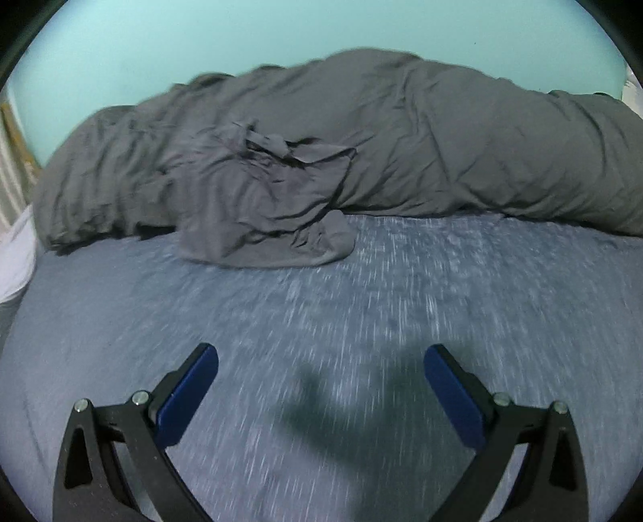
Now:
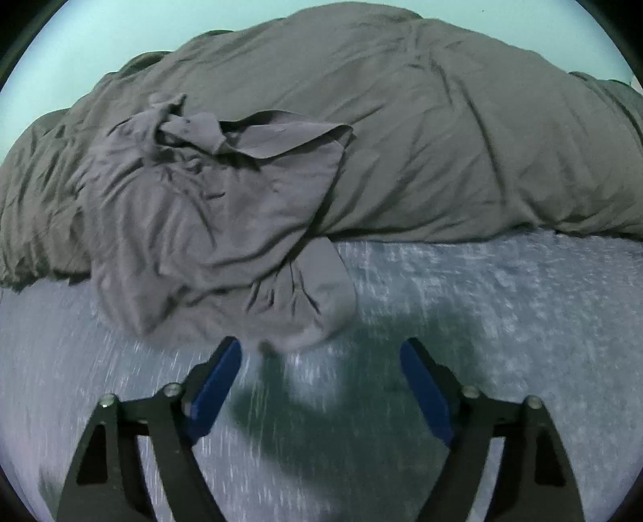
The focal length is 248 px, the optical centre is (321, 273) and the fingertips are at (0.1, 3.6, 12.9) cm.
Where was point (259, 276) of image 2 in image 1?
[300, 226]
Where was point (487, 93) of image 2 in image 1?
[444, 121]
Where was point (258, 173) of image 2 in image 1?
[303, 170]
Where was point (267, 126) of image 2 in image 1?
[309, 145]
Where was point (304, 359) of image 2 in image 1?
[323, 270]
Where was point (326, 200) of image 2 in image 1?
[340, 187]
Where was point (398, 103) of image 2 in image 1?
[383, 133]
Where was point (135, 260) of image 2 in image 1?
[221, 213]
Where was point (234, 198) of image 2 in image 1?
[289, 183]
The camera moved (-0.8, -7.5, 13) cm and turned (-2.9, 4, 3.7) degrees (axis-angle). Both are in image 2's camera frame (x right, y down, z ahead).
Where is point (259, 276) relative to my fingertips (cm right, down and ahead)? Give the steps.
Match in image 1: (300, 226)
Lens distortion: small
With the camera's turn undone = (300, 226) rotated by (2.9, -4, -3.7) degrees = (279, 214)
Disparity in y = 214 − 276 = -62 px
Pixels from centre = 214 − 273 = -59 px
Depth = (focal length × move down − pixels from centre × move ahead) ÷ disparity = (248 × (-7.5) − (-59) × 13) ÷ (-62) = (-1860 − (-767)) ÷ (-62) = -1093 ÷ (-62) = 17.6 cm
Right of the camera = (x − centre x) × depth ÷ focal length = (259 − 321) × 17.6 ÷ 248 = -4.4 cm
Down from the camera = (y − centre y) × depth ÷ focal length = (276 − 273) × 17.6 ÷ 248 = 0.2 cm
From the fingertips = (right, down, depth) − fingertips = (-4.4, 0.2, 17.6) − (0.1, 3.6, 12.9) = (-4.5, -3.4, 4.7) cm
Would closing now pinch that exact spot? no
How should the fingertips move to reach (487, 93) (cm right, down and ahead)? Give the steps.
Match in image 1: (444, 121)
Lens distortion: too large to triangulate
Depth ≈ 13.9 cm
Right of the camera ≈ 15.0 cm
Down from the camera ≈ -16.3 cm
From the fingertips = (right, down, depth) − fingertips = (15.0, -16.3, 13.9) − (0.1, 3.6, 12.9) = (14.9, -19.9, 1.0) cm
Would closing now pinch that exact spot? no
